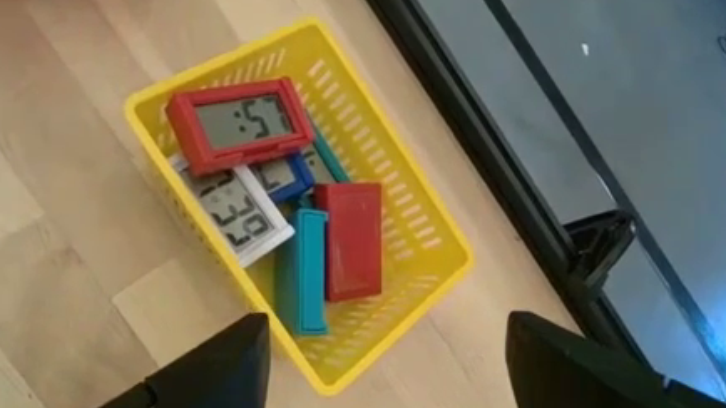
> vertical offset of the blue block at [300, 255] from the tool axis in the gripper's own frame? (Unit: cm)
Down 4.3 centimetres
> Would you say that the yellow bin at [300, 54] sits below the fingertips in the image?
Nope
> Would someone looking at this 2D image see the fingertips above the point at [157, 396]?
Yep
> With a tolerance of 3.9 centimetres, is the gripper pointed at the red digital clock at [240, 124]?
Nope
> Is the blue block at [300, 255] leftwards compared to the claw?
Yep
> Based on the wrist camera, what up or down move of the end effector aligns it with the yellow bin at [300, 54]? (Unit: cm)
Up 4.9 centimetres
